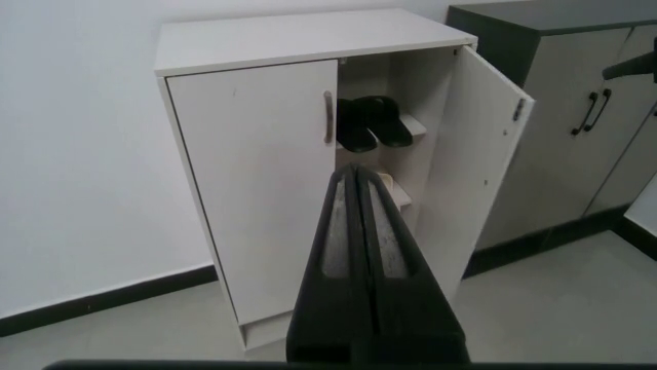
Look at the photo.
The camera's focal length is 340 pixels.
Compared with pixel (594, 48), is pixel (597, 233) closer to the camera? Yes or no?
=> no
Who is nearer to the camera, pixel (334, 142) or the black slippers at (375, 118)?
=> Looks like pixel (334, 142).
I need the depth offset of pixel (215, 313) relative to pixel (430, 135), please.
=> Looks like 25.6 cm.
I want to know how far pixel (572, 20) is from the camera.
=> Around 67.5 cm.
depth from camera for pixel (570, 19)
=> Roughly 68.6 cm from the viewpoint.
Between the black slippers at (375, 118) and pixel (594, 48), how far is it?
=> Roughly 44.5 cm.
